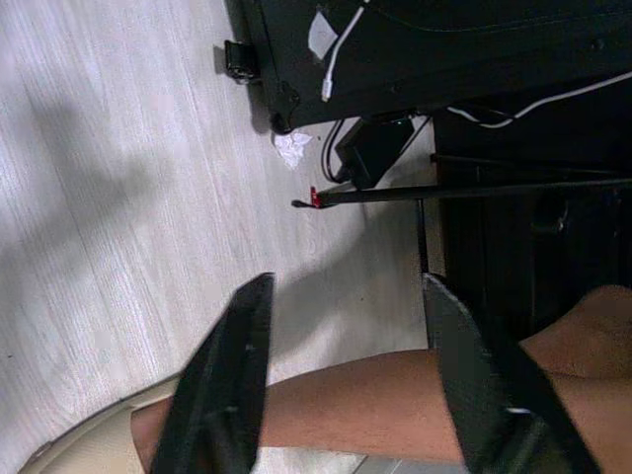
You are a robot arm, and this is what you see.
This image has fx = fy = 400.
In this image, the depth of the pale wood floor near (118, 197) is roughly 564 mm.
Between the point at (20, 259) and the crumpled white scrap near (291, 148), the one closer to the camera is the point at (20, 259).
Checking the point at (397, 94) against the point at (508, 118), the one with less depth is the point at (397, 94).
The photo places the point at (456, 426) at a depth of 91 mm.
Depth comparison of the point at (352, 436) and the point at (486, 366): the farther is the point at (352, 436).
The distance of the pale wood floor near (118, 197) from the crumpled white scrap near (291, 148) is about 322 mm.
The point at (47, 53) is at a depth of 484 mm.
